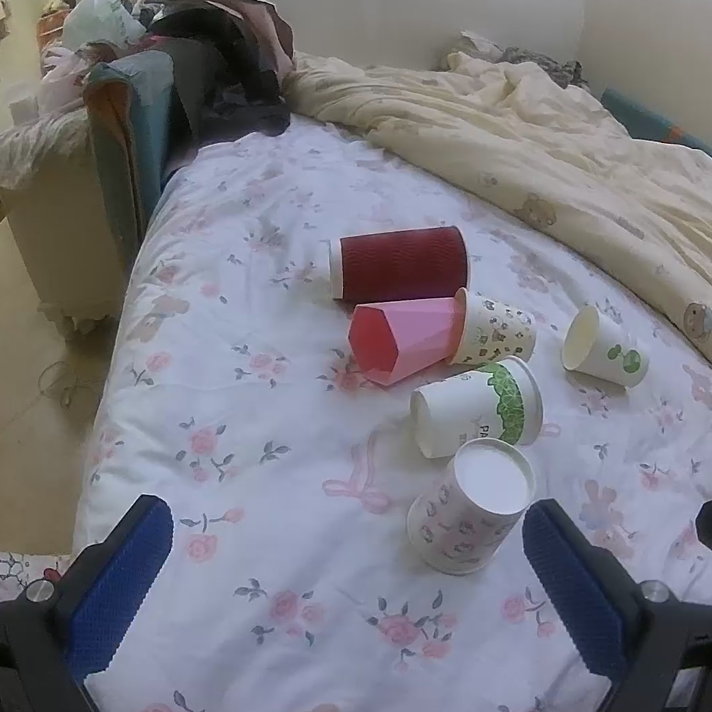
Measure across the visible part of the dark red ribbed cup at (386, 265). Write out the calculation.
Physical size ≈ 13.0 cm
Edges: (330, 270), (468, 260)
Size in pixels = √((468 - 330)² + (270 - 260)²) = 138 px
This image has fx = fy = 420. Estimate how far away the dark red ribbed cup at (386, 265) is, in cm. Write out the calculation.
Distance = focal length · physical size / size in pixels = 420 · 13.0 / 138 = 39.6 cm
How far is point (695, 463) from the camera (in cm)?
31.6
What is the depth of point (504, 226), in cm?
57.1
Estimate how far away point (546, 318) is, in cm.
45.0
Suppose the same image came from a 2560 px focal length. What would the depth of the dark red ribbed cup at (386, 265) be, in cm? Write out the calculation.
Distance = focal length · physical size / size in pixels = 2560 · 13.0 / 138 = 241.2 cm
